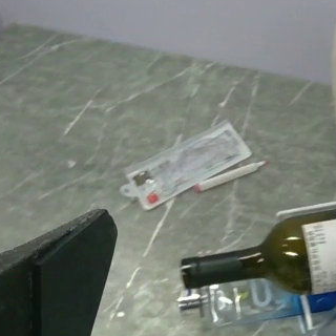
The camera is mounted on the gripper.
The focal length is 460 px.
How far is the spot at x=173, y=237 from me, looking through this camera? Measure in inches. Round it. About 25 in
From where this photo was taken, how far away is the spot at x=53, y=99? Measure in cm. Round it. About 84 cm
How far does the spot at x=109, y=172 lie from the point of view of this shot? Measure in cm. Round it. About 71 cm
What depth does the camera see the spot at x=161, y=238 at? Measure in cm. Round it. About 63 cm
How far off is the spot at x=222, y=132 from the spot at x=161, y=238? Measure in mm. About 192 mm
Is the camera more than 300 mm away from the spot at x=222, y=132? Yes
